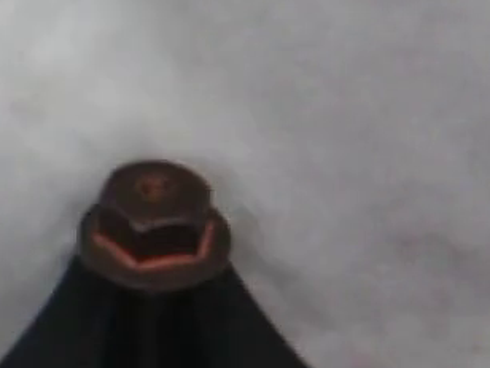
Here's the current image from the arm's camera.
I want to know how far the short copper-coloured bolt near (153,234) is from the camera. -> The depth is 0.100 m.
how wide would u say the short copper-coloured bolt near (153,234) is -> I'd say 0.020 m.
